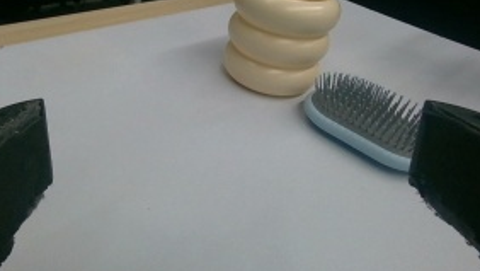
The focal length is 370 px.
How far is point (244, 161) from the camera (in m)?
0.290
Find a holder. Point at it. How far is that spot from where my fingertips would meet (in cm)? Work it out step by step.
Where the fingertips would meet: pixel (228, 113), depth ≈ 11.4 cm
Holder: pixel (280, 33), depth ≈ 33.2 cm
Ahead = object depth − fingertip depth = 33.2 − 11.4 = 21.8 cm
Right of the fingertips ≈ 6.4 cm
Down from the fingertips ≈ -5.7 cm
Straight-line distance = √(ahead² + right² + down²) = √(21.8² + 6.4² + (-5.7)²) = 23.4 cm
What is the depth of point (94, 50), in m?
0.401
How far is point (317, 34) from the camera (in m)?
0.337
